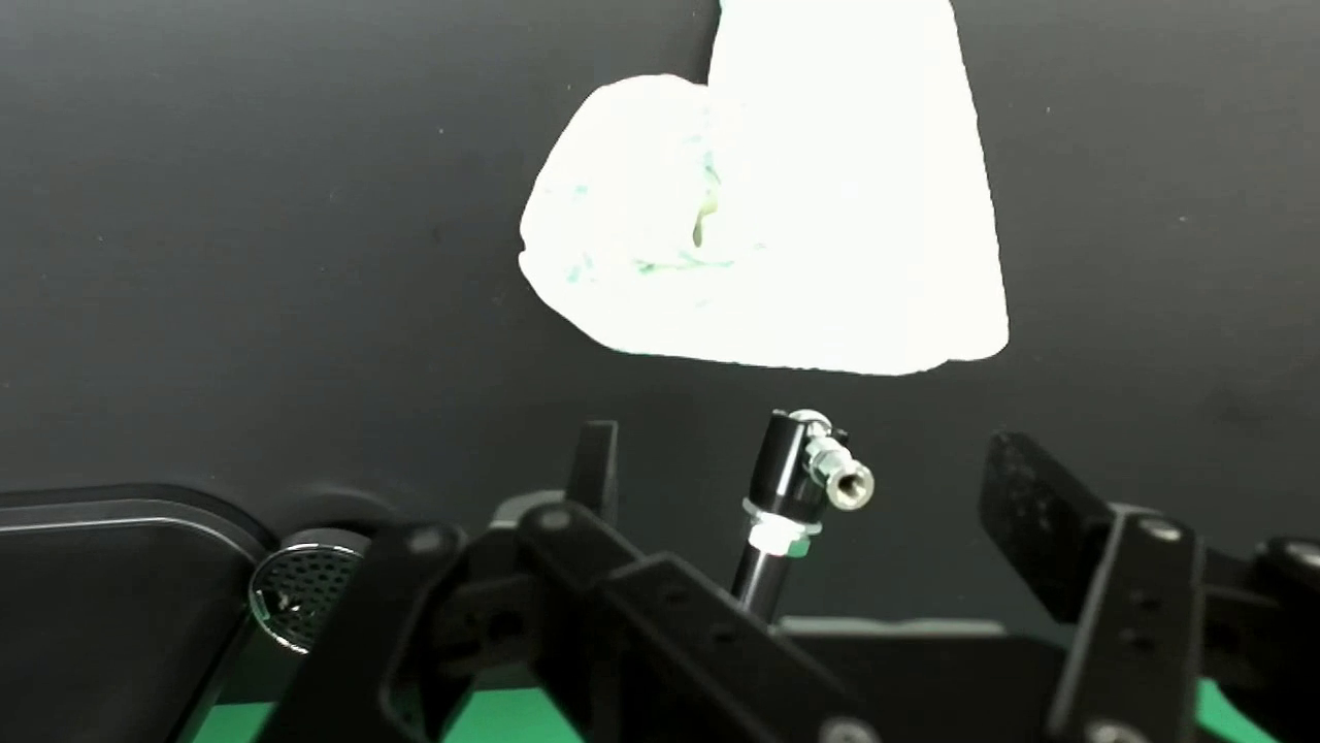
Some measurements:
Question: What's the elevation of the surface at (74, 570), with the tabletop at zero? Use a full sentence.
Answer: Relative to the tabletop, the height of the surface at (74, 570) is 1.9 inches.

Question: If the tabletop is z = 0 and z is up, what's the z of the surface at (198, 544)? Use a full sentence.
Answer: Measured up from the tabletop, the surface at (198, 544) is at 0.8 inches.

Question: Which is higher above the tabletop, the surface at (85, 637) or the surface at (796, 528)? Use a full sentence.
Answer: Of the surface at (85, 637) and the surface at (796, 528), the surface at (796, 528) is higher.

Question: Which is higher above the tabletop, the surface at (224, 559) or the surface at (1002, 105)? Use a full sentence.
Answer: The one that's higher is the surface at (224, 559).

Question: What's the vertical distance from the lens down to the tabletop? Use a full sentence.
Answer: The camera is 15.2 inches above the tabletop.

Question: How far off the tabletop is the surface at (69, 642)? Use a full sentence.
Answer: The surface at (69, 642) is 3.9 inches above the tabletop.

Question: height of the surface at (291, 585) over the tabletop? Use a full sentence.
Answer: Measured up from the tabletop, the surface at (291, 585) is at 1.3 inches.

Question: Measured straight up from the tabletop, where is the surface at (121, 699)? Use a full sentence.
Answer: The surface at (121, 699) is 4.9 inches above the tabletop.

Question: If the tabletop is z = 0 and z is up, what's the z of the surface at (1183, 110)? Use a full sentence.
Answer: Relative to the tabletop, the height of the surface at (1183, 110) is 0.0 inches.

